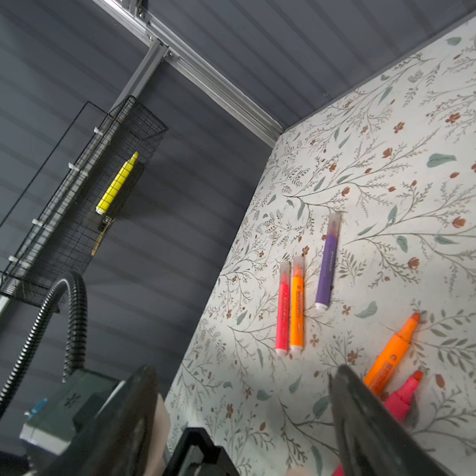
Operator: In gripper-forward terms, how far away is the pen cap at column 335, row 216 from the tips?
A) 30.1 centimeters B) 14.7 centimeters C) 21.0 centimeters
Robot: A)
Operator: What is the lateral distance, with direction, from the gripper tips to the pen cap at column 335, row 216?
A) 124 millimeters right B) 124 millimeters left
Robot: A)
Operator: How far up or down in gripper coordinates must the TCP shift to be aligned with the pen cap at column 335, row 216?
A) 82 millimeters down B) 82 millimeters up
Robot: A)
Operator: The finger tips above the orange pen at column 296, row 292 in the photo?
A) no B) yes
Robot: A)
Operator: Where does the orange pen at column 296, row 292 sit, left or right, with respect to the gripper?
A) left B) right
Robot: B)
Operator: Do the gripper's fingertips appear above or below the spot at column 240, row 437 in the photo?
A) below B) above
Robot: B)
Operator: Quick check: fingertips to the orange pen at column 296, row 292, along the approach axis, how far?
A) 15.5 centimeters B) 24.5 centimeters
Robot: B)
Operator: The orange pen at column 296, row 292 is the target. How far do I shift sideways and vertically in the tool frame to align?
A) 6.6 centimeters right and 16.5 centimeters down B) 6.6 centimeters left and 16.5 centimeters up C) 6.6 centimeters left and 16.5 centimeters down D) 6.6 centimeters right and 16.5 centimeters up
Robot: A)
